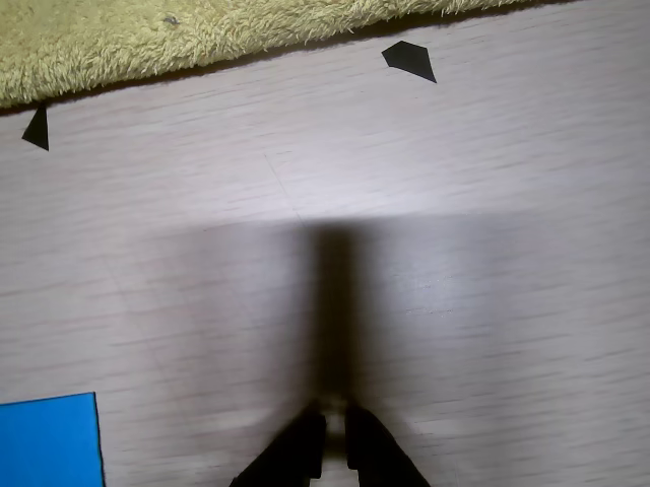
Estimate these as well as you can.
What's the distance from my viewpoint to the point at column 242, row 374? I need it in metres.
The point at column 242, row 374 sits about 0.188m away.
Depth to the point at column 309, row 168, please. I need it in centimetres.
Looks like 19.4cm.
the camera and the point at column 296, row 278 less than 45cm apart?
Yes
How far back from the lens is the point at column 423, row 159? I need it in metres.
About 0.192m from the camera.
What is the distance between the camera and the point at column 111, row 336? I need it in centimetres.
Maybe 19.2cm.
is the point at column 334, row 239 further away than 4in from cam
Yes
